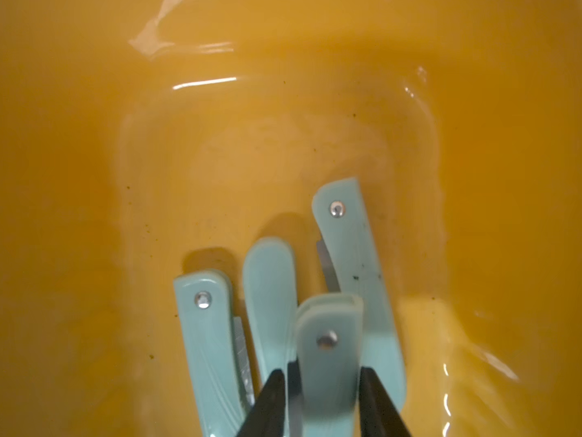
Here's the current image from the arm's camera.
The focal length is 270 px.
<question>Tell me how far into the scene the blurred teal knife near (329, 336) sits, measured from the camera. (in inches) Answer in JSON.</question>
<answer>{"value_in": 3.1}</answer>
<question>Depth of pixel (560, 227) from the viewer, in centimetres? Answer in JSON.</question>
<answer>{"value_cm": 6.6}</answer>
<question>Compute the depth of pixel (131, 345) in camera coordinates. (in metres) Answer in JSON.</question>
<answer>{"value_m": 0.121}</answer>
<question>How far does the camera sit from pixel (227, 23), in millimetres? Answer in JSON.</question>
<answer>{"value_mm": 99}</answer>
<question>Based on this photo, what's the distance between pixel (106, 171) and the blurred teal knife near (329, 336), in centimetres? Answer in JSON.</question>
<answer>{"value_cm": 10.2}</answer>
